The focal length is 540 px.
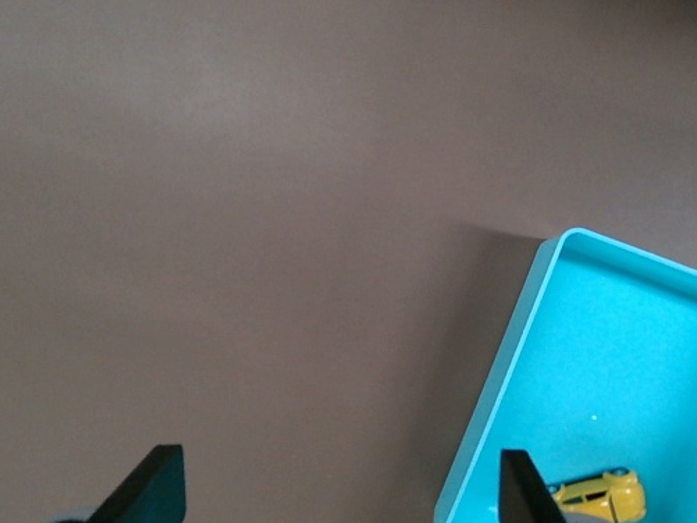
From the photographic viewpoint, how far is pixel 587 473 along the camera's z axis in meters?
0.511

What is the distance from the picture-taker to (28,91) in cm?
55.9

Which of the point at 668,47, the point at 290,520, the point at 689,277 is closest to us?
the point at 689,277

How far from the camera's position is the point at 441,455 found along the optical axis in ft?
1.737

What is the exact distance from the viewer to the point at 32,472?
583 mm

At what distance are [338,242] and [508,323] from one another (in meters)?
0.183

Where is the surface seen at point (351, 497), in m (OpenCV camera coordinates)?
(0.003, 0.239, 0.543)

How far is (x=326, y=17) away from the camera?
51.9 cm

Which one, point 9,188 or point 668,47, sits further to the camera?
point 9,188

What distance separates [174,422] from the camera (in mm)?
561

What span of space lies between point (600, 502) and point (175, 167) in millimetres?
521

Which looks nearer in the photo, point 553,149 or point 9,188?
point 553,149

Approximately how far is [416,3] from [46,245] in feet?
1.448

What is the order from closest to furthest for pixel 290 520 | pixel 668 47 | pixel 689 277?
1. pixel 689 277
2. pixel 668 47
3. pixel 290 520

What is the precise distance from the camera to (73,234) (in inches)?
22.13

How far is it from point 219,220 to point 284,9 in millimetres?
214

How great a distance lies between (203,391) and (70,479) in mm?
176

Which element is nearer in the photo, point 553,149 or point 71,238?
point 553,149

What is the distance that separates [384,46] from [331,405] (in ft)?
1.162

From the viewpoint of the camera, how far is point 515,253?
509 mm

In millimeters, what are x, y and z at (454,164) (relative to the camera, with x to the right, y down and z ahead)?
(102, -93, 512)

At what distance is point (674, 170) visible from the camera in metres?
0.487

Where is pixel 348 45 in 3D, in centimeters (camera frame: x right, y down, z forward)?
(0.0, -20.8, 51.8)
